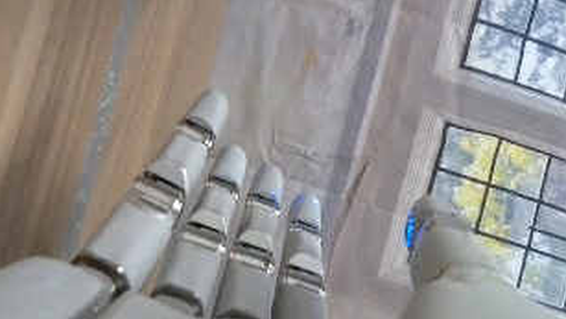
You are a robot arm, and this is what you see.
Calculate the distance from the spot at pixel <52, 198> to the spot at pixel <235, 102>. [cm] Roughly is fine.
33 centimetres
What's the z-distance of the spot at pixel <235, 102> from the camera? [cm] Roughly is fine.
52 centimetres
The spot at pixel <360, 222> is how far from the spot at pixel <129, 179>? [cm] Roughly is fine.
28 centimetres
Which is farther from the spot the photo was taken from, the spot at pixel <129, 179> or the spot at pixel <500, 231>?
the spot at pixel <500, 231>
Which is the far one, the spot at pixel <52, 198> or the spot at pixel <341, 91>?
the spot at pixel <341, 91>
How far off is the spot at pixel <209, 59> from whoever took this picture? [cm] Roughly is fine.
50 centimetres
